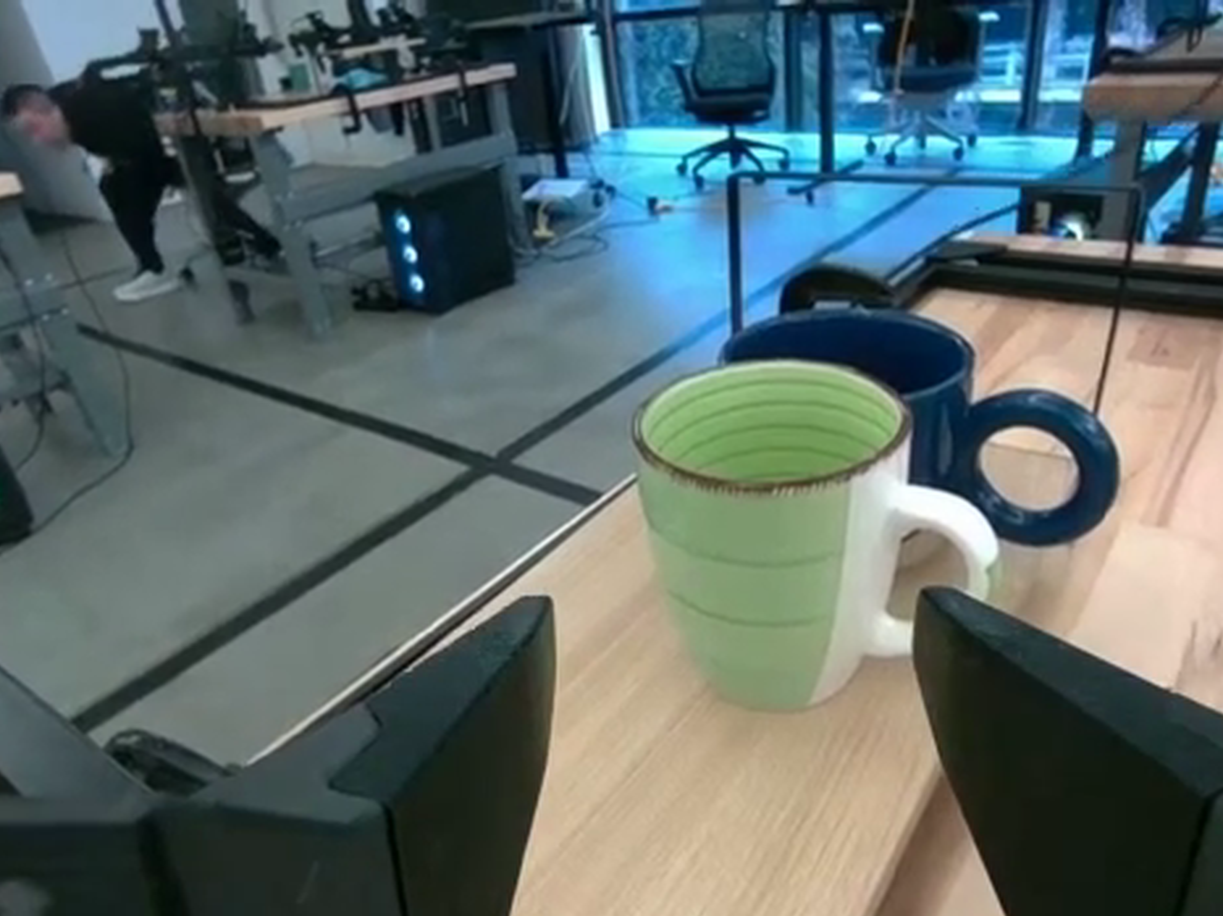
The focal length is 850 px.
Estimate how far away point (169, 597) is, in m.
2.029
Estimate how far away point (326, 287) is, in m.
3.888
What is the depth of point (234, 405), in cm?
300.7
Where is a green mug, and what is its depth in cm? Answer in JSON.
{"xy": [775, 536], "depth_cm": 24.9}
